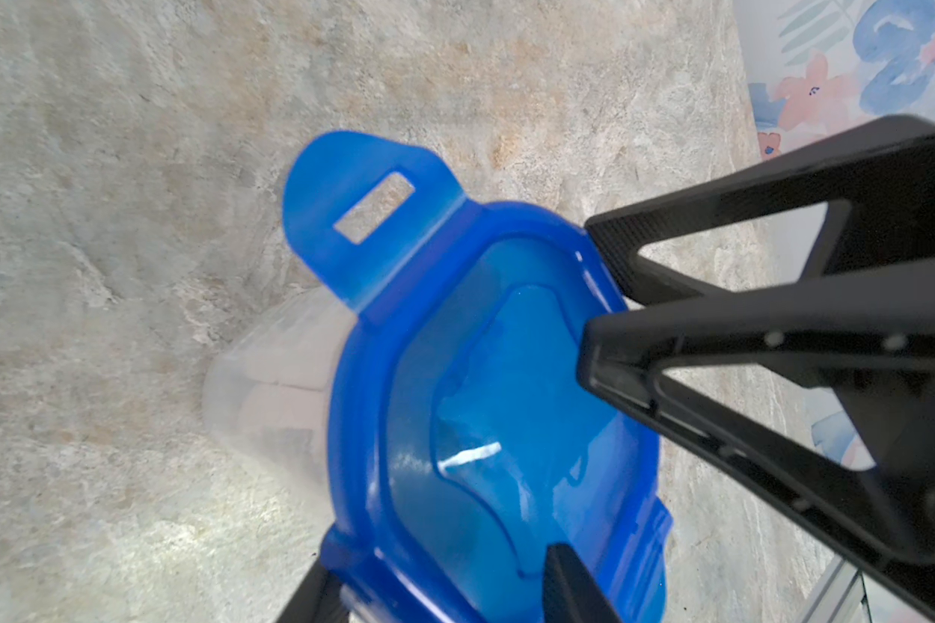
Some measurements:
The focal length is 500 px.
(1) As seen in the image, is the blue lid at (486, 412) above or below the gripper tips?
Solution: above
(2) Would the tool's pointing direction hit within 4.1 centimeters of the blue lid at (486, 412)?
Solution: yes
